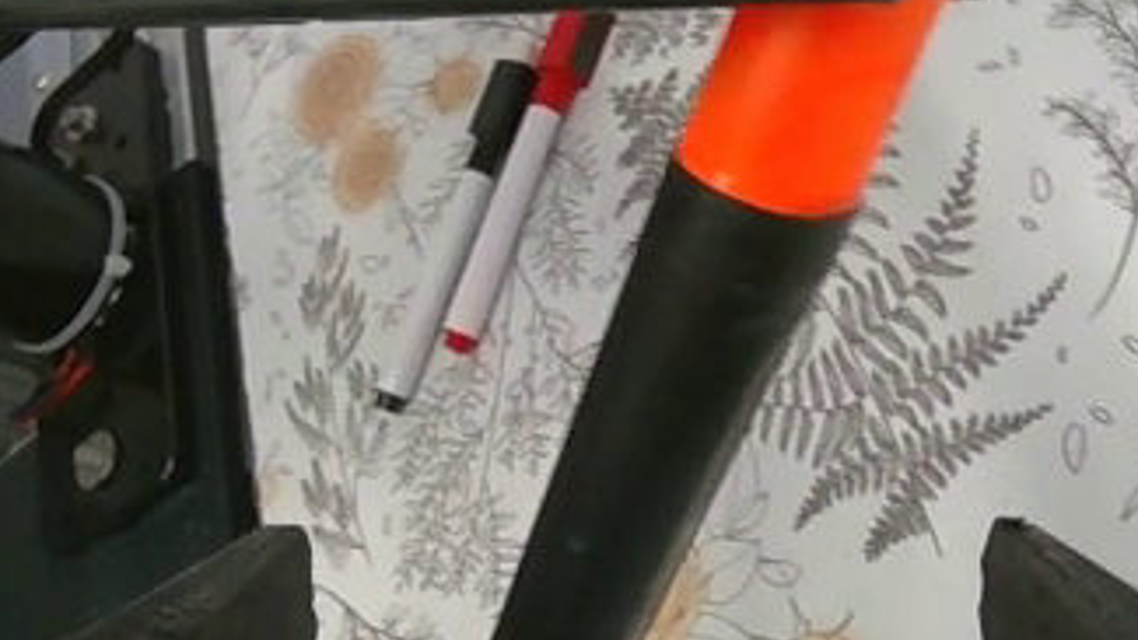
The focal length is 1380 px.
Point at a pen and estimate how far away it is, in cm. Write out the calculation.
Position in the image: (505, 96)
Opposite edges: (384, 411), (518, 65)
Size in pixels = sqrt((518 - 384)^2 + (411 - 65)^2) = 371 px
Physical size: about 10.3 cm
Depth = focal length * physical size / size in pixels = 1380 * 10.3 / 371 = 38.3 cm
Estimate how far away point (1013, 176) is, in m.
0.298
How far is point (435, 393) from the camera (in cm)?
37.8
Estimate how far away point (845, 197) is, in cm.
11.7
